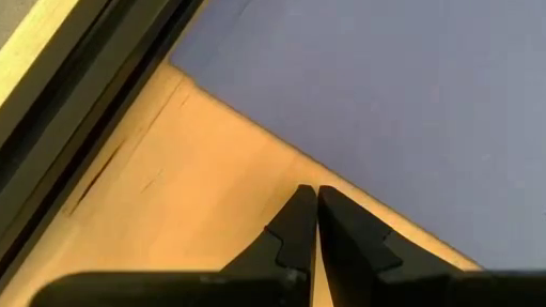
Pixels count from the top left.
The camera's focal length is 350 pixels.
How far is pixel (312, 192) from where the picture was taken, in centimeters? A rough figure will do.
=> About 10 cm
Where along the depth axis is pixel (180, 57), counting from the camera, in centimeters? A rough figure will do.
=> About 11 cm
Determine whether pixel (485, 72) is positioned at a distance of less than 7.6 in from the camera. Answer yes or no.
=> Yes
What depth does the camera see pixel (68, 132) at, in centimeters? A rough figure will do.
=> About 10 cm
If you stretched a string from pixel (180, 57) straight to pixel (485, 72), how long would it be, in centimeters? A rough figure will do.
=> About 10 cm
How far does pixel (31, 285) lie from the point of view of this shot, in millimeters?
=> About 110 mm
